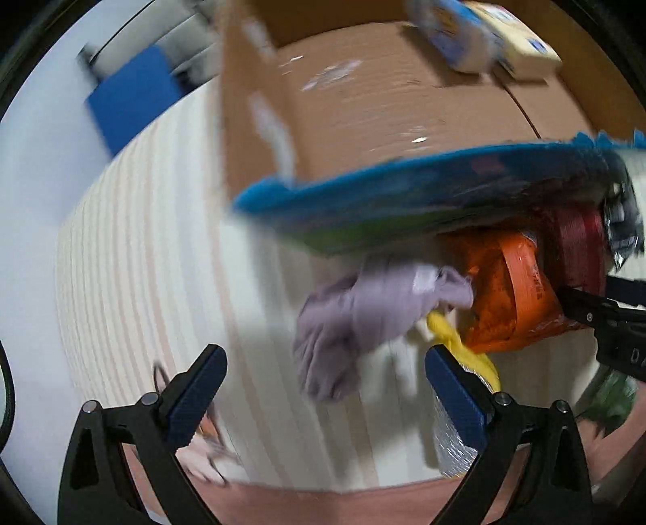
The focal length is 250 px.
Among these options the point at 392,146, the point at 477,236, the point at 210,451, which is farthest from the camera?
the point at 210,451

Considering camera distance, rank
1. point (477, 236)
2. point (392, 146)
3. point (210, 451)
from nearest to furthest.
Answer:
point (477, 236) < point (392, 146) < point (210, 451)

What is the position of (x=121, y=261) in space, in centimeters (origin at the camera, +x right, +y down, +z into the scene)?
(-27.6, -1.5, 25.1)

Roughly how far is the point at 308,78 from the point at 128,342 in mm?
378

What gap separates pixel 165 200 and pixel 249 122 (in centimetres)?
18.0

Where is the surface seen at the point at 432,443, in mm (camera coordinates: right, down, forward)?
(87, 139, 154)

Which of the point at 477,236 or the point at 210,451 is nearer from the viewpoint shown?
the point at 477,236

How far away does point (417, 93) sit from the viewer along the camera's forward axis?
0.168 meters

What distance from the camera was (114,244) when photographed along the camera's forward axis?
0.258 metres

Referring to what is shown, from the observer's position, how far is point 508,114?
14.6 cm

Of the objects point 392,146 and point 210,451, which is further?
point 210,451

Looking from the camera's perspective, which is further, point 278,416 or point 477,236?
point 278,416

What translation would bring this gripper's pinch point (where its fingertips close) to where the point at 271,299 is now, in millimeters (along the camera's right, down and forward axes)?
(-43, -14, 62)

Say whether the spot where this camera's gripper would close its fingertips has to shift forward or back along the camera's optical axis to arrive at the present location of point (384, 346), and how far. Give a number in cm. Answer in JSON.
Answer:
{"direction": "forward", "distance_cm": 4.0}

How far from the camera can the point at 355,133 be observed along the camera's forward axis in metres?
0.179

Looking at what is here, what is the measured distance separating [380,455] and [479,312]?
5.54 inches

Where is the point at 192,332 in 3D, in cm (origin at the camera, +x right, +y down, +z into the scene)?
(-12.9, 5.8, 21.2)

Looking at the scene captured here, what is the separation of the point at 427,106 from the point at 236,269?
22.0 cm

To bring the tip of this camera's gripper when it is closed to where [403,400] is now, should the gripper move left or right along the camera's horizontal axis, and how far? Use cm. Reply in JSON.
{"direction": "right", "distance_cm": 5.9}

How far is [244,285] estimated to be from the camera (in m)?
0.200

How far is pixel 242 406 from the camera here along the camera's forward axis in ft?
0.641

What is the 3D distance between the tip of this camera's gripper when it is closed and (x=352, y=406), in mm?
83

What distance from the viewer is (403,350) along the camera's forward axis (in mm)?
167

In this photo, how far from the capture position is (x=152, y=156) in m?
0.251

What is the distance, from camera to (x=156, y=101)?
0.480 meters

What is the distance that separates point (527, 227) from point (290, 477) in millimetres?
288

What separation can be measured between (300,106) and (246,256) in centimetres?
14.7
